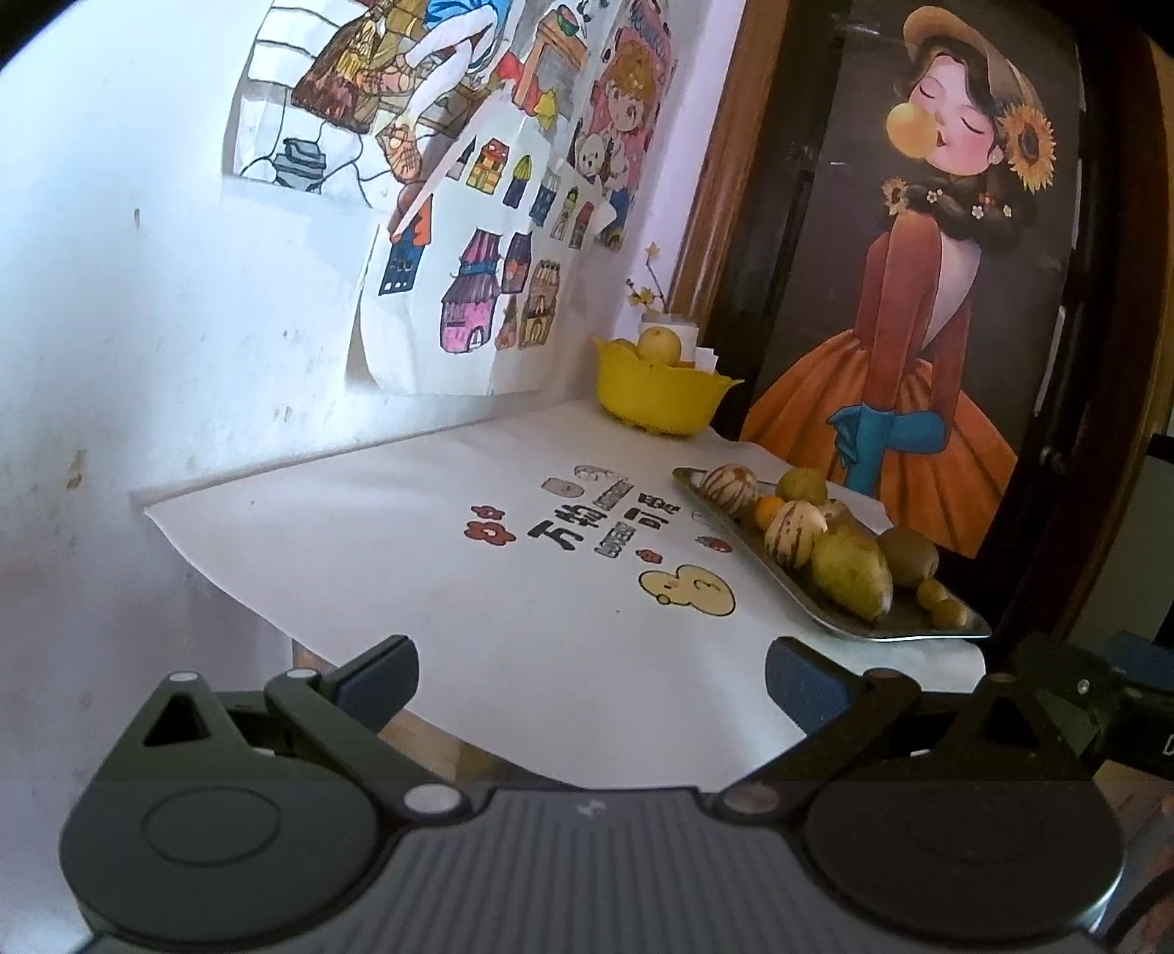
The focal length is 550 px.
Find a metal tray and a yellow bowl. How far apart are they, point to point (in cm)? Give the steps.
Metal tray: at (894, 630), depth ≈ 31.6 cm
Yellow bowl: at (662, 398), depth ≈ 68.8 cm
Offset across the image ≈ 24.8 cm
Depth offset = 68.8 − 31.6 = 37.2 cm
Straight-line distance = √(offset across the image² + depth offset²) = √(24.8² + 37.2²) = 44.7 cm
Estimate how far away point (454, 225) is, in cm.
37.7
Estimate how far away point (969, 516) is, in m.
0.94
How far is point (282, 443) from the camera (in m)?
0.31
